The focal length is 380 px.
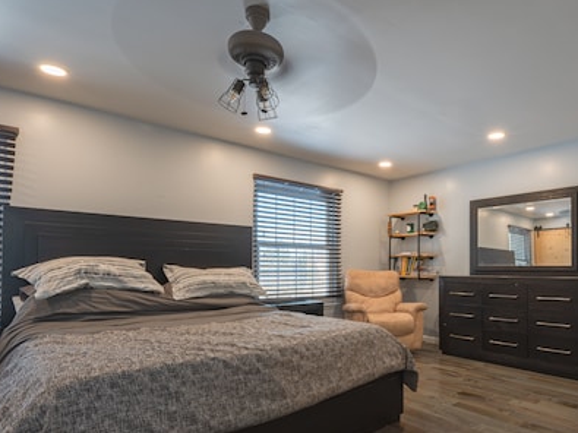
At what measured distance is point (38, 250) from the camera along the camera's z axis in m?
3.29

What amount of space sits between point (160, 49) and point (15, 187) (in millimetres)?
1713

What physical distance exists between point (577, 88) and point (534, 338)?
91.8 inches

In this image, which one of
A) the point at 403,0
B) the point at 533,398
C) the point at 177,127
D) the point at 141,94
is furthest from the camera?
the point at 177,127

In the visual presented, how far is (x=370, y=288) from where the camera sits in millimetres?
4685

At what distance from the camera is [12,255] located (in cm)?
324

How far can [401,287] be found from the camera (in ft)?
17.6

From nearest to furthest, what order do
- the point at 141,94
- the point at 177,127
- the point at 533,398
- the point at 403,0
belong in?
the point at 403,0, the point at 533,398, the point at 141,94, the point at 177,127

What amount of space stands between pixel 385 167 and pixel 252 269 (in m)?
2.26

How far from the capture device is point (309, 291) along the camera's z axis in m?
4.79

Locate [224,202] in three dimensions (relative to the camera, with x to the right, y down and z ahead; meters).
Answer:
(-0.64, -0.13, 4.26)

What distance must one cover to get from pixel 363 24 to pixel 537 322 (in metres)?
3.18

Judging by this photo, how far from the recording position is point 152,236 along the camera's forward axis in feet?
12.2

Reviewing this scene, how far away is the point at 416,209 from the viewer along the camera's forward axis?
5.19 meters

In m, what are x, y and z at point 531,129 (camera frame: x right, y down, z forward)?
(2.40, -0.86, 3.44)

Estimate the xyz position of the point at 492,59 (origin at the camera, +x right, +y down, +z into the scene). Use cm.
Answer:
(134, -103, 237)

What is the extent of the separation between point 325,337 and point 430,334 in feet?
11.0

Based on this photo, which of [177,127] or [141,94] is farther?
[177,127]

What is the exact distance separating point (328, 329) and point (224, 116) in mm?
2240

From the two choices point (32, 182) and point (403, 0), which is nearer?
point (403, 0)

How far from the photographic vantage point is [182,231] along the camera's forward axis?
387cm

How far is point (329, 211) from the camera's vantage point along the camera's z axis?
16.7ft

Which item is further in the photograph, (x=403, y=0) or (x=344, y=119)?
(x=344, y=119)
